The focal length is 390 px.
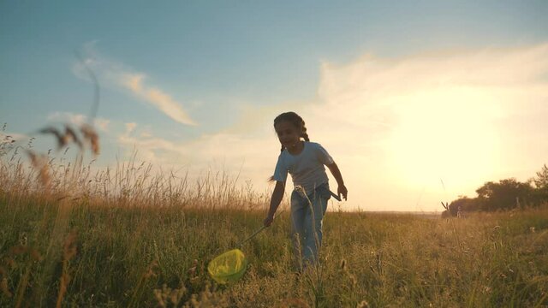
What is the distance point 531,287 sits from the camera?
10.2 feet

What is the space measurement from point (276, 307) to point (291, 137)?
95.0 inches

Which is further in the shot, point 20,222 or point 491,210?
point 491,210

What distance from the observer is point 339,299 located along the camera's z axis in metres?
2.75

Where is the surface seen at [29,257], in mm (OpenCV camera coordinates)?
(-1945, 828, 3084)

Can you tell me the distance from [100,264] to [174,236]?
1140 mm

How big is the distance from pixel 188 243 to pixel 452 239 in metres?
3.51

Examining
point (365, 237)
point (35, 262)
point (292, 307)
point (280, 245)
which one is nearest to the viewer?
point (292, 307)

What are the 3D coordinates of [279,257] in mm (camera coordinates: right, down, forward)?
(64, 1196, 4492)

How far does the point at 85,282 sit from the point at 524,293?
10.9 ft

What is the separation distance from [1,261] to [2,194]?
10.5 ft

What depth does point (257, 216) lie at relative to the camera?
313 inches

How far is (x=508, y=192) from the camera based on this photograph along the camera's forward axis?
78.4 ft

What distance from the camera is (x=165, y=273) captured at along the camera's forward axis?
339 centimetres

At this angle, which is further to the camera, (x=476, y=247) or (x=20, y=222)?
(x=20, y=222)

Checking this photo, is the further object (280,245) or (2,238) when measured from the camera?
(280,245)

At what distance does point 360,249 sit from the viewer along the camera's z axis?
454 cm

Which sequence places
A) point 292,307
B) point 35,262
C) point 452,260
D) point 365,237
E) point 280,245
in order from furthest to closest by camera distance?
point 365,237 → point 280,245 → point 452,260 → point 35,262 → point 292,307

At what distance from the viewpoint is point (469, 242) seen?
367 centimetres

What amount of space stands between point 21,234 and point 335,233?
14.1 ft

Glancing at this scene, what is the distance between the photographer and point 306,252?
3.95 meters

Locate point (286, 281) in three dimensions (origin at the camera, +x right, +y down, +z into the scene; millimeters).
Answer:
(98, 1000, 3049)

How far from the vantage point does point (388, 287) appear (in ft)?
8.43
